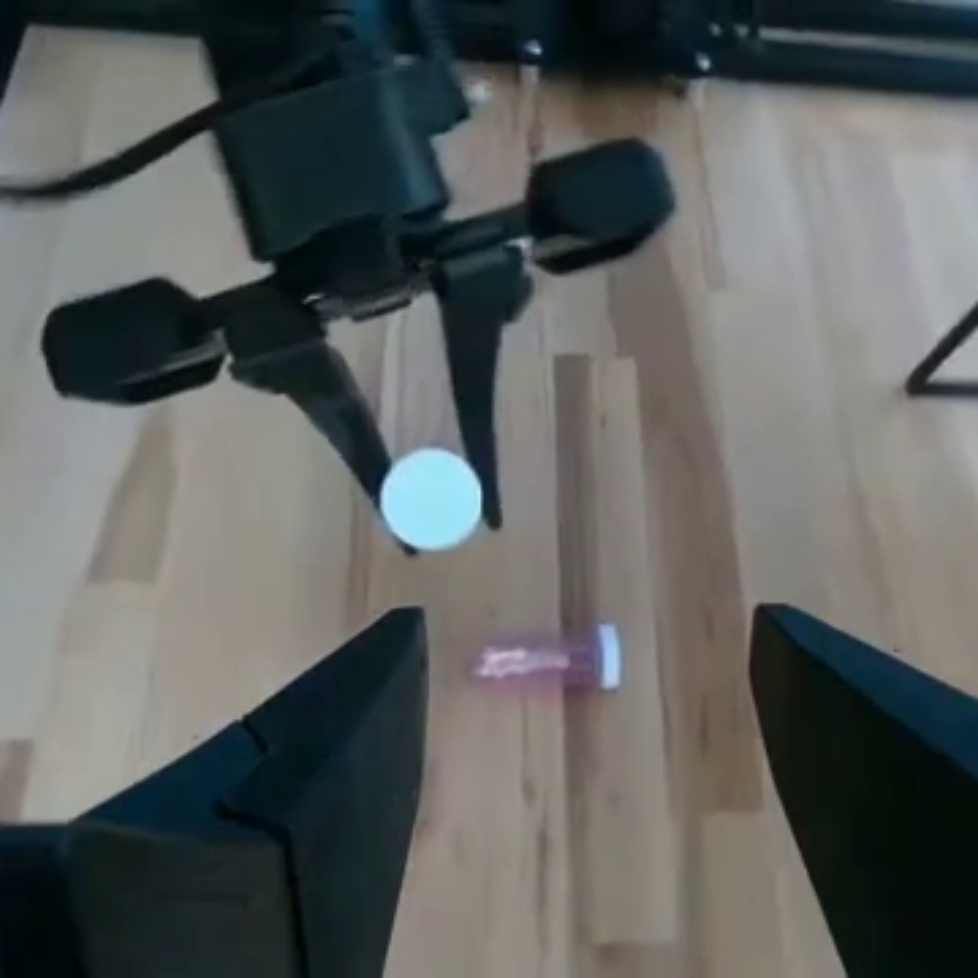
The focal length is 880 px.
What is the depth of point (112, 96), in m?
0.511
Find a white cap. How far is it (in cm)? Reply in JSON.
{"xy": [433, 501], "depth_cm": 21.7}
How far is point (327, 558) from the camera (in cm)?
40.5
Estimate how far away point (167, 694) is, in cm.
37.1
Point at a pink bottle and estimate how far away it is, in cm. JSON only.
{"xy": [522, 661], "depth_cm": 39.0}
